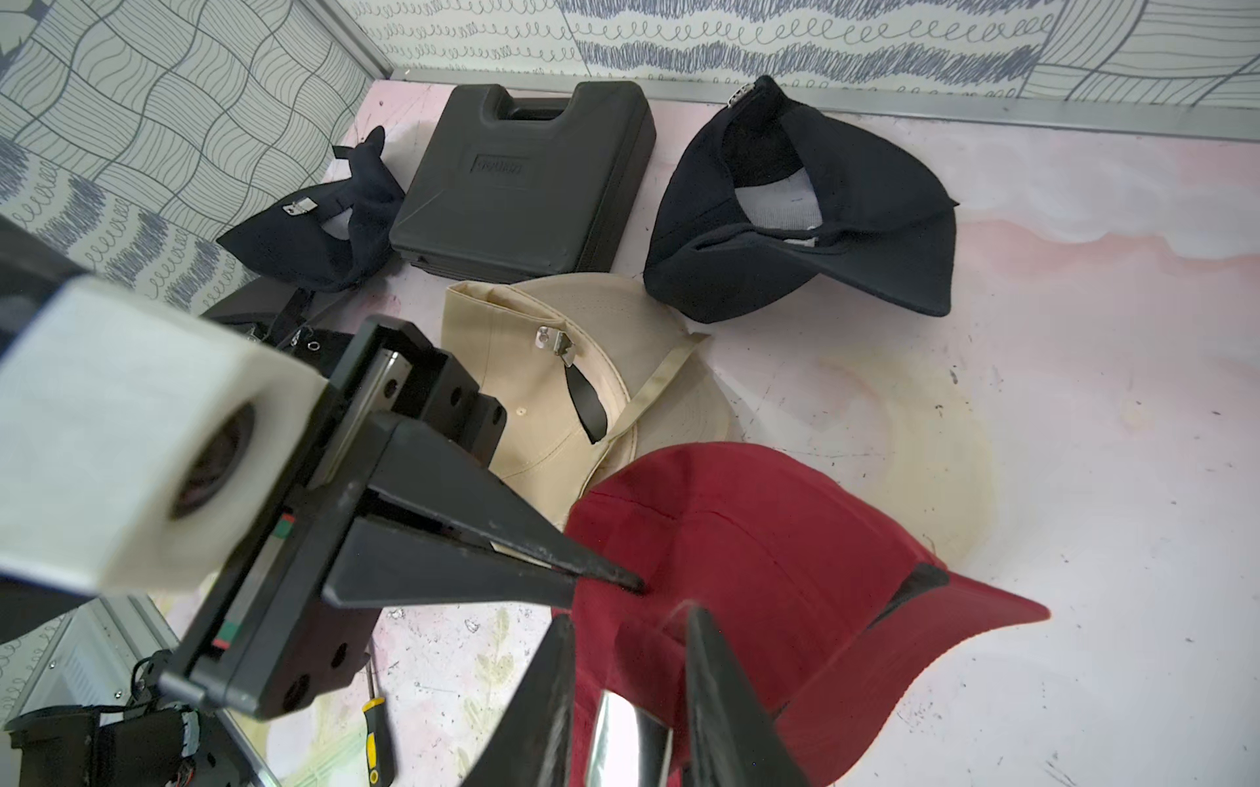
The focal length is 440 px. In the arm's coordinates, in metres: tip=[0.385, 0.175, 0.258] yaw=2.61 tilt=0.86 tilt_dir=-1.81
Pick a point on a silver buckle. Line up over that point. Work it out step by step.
Silver buckle: at (627, 736)
Where the gripper would land: (628, 635)
Error right in the picture ≈ 0.000 m
Error up in the picture ≈ -0.016 m
Picture right, in the arm's axes = (cos(yaw), sin(yaw)) = (cos(2.61), sin(2.61)) = (-0.862, 0.507)
Picture up, in the arm's axes = (-sin(yaw), cos(yaw)) = (-0.507, -0.862)
Move = error right × picture right + error up × picture up = 0.000 × (-0.862, 0.507) + (-0.016) × (-0.507, -0.862) = (0.008, 0.014) m
New position = tip + move = (0.385, 0.175) + (0.008, 0.014) = (0.393, 0.189) m
Length of the move = √(0.008² + 0.014²) = 0.016 m
Lined up before moving (within 0.02 m)? 0.016 < 0.02, so yes
